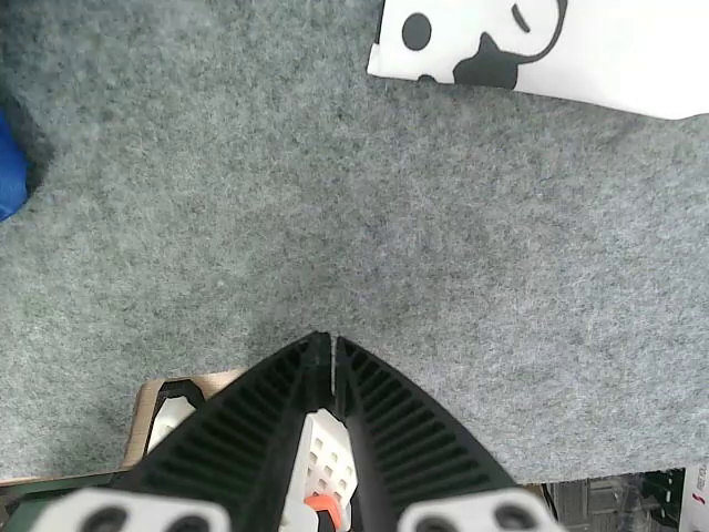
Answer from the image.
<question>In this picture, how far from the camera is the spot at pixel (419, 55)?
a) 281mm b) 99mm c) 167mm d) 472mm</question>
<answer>c) 167mm</answer>
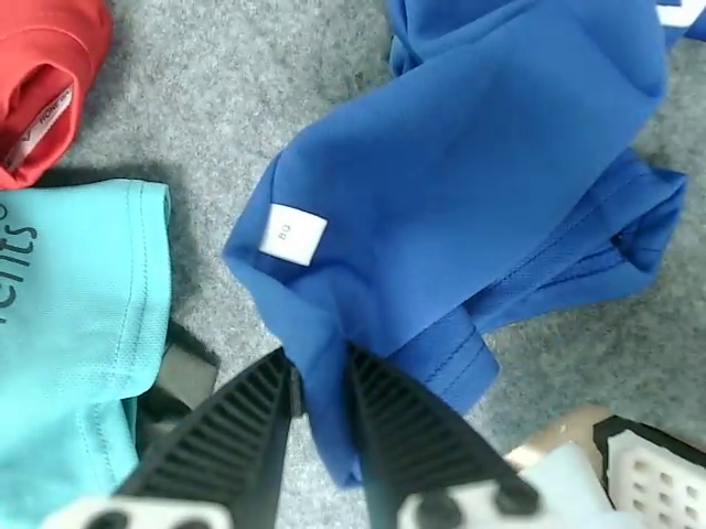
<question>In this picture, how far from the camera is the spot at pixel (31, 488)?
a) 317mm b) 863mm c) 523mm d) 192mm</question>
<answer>d) 192mm</answer>
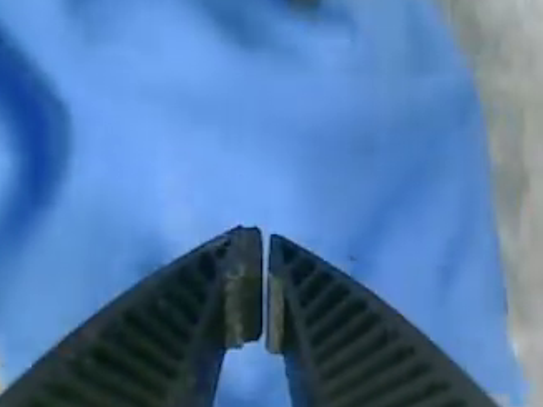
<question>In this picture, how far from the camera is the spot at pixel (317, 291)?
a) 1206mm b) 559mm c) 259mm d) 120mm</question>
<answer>d) 120mm</answer>
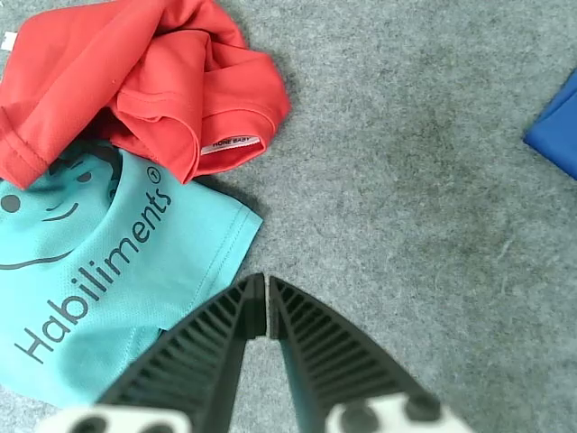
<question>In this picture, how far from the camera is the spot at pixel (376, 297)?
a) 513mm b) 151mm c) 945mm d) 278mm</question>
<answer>d) 278mm</answer>
